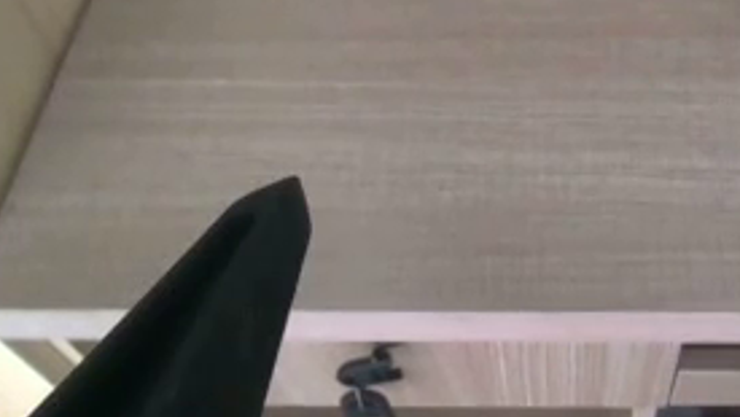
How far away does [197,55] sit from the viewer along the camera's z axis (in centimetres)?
49.7

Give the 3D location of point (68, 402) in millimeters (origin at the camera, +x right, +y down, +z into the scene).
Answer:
(-28, 19, 92)

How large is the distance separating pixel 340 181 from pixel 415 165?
3.6 centimetres

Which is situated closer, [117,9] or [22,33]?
[22,33]

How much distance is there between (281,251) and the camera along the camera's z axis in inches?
4.89

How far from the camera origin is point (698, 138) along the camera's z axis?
41.5cm

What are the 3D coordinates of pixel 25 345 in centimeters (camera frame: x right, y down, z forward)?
(-16.6, 6.9, 48.7)

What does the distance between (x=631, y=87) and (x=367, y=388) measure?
19.8cm

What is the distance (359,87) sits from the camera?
46.6 cm

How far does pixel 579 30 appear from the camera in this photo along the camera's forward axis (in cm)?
46.7

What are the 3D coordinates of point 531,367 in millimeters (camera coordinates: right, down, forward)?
(84, 83, 458)

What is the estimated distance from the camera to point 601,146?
1.382 ft

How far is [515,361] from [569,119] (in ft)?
0.41

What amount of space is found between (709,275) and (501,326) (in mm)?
93

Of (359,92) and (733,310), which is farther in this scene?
(359,92)

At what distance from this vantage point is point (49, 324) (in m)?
0.43

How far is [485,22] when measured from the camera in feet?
1.57

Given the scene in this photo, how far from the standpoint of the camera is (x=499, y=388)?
0.48 m

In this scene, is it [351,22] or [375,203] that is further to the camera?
[351,22]

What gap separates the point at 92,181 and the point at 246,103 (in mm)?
79

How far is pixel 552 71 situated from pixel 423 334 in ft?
0.50

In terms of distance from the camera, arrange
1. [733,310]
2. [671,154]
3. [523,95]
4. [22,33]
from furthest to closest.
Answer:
[22,33] → [523,95] → [671,154] → [733,310]

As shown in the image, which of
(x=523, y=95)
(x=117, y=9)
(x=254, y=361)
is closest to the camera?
(x=254, y=361)
